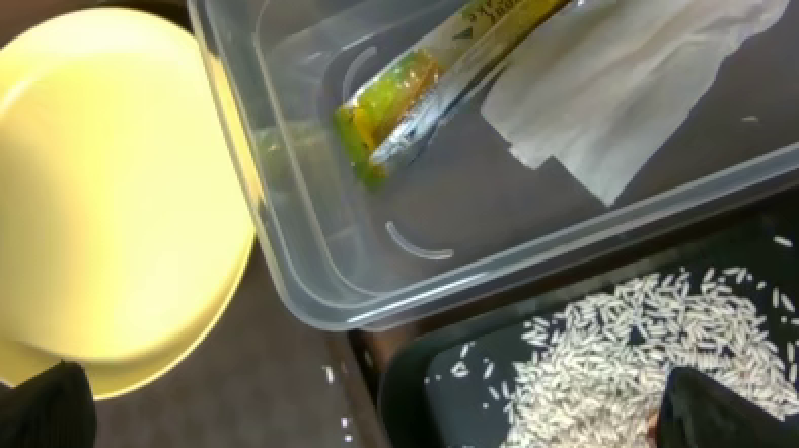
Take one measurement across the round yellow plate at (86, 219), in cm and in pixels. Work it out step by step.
Actual size ≈ 18.3 cm
Edges: (24, 36), (131, 387)
Apparent size = √((131 − 24)² + (387 − 36)²) = 367 px
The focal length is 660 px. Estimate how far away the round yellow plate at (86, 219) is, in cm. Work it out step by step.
Depth = focal length × actual size ÷ apparent size = 660 × 18.3 ÷ 367 = 32.9 cm
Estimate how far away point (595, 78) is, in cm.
25.4
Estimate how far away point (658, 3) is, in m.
0.254
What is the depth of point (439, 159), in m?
0.281
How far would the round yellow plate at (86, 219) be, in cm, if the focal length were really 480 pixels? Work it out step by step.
Depth = focal length × actual size ÷ apparent size = 480 × 18.3 ÷ 367 = 23.9 cm
